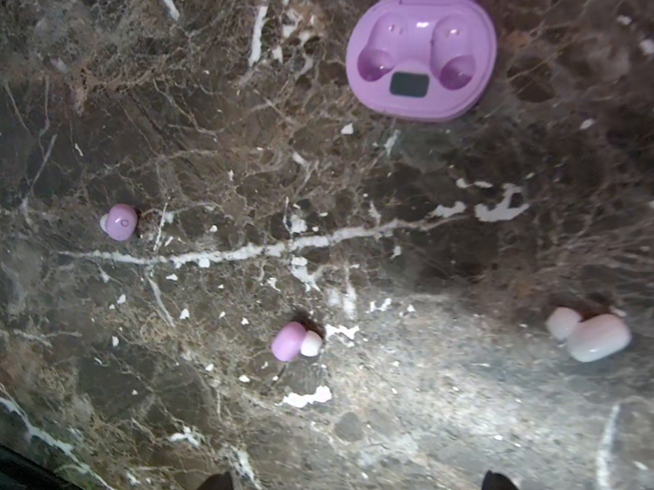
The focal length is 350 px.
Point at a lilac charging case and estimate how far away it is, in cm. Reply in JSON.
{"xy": [422, 48], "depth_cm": 13.8}
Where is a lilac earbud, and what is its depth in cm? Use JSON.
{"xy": [120, 219], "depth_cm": 21.5}
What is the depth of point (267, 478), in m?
0.22
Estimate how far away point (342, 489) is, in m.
0.20
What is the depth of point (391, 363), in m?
0.18
